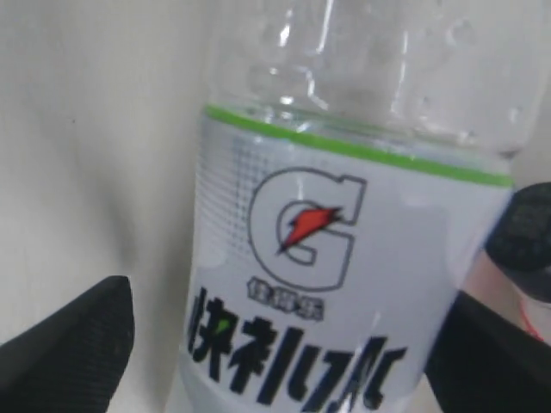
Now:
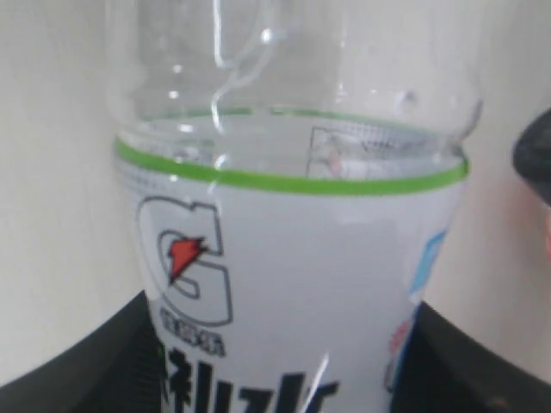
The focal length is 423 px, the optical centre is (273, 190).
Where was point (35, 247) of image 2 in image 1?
out of view
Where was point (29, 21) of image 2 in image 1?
out of view
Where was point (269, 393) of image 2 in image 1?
moved
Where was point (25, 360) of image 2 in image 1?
out of view
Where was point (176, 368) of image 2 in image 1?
on the gripper
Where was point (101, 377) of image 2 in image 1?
on the gripper
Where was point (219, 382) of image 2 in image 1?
moved
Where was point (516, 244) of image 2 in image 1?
hidden
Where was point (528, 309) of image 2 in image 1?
hidden
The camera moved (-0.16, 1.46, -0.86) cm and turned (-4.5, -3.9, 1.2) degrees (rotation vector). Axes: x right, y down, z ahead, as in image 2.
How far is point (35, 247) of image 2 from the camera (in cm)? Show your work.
Match in image 1: out of view, so can't triangulate
Depth ≈ 15.5 cm
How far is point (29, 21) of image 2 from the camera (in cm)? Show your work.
Match in image 1: out of view, so can't triangulate
Depth ≈ 13.0 cm
